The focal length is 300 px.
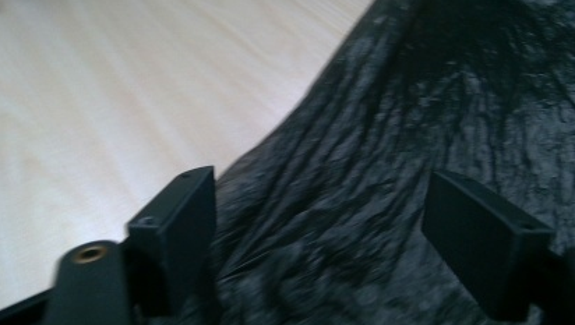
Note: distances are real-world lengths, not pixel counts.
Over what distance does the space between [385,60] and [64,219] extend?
215 mm

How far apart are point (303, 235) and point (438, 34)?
0.188 meters

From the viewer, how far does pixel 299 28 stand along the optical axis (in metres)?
0.234

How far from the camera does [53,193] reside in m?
0.160

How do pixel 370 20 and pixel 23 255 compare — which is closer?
pixel 23 255

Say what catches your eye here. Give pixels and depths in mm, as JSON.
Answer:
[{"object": "crinkled bag", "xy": [448, 99], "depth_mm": 193}]

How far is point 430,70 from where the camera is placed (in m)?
0.207

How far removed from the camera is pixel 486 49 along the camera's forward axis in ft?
0.719

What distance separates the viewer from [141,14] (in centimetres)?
24.0

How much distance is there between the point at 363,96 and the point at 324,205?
80mm

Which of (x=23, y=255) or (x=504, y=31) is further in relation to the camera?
(x=504, y=31)

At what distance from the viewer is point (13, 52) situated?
0.216 meters

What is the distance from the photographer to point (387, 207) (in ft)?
0.516

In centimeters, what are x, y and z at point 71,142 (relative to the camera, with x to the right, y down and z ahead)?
(-12.6, -1.1, 17.6)

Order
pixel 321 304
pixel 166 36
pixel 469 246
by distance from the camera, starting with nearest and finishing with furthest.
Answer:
pixel 469 246, pixel 321 304, pixel 166 36

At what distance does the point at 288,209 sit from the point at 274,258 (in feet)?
0.083

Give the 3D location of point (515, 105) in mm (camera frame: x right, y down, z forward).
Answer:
(146, -37, 191)

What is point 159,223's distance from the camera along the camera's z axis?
65mm
